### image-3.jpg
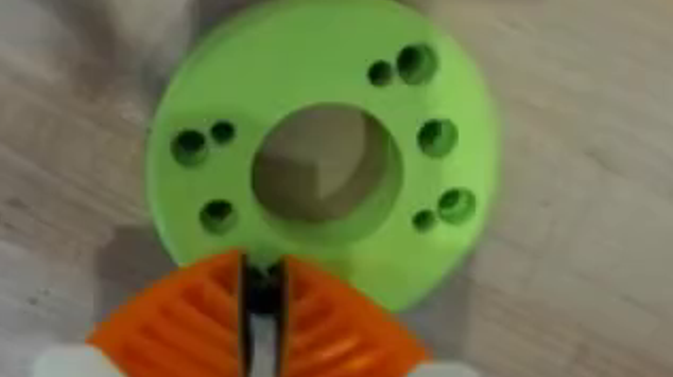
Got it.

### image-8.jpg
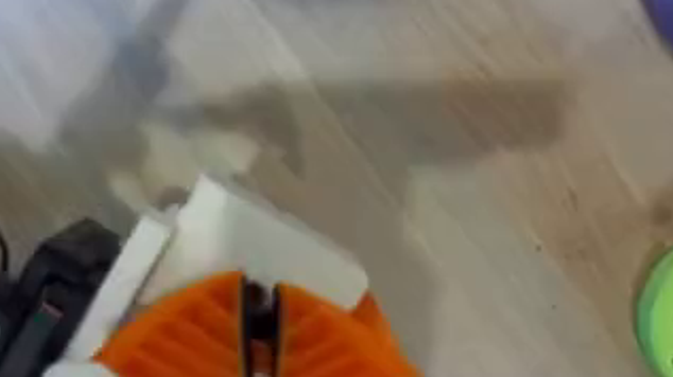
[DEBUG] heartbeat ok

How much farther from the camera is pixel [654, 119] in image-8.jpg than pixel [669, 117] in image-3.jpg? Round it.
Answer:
0.15 m
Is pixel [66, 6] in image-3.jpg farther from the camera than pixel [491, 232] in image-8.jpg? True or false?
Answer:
false
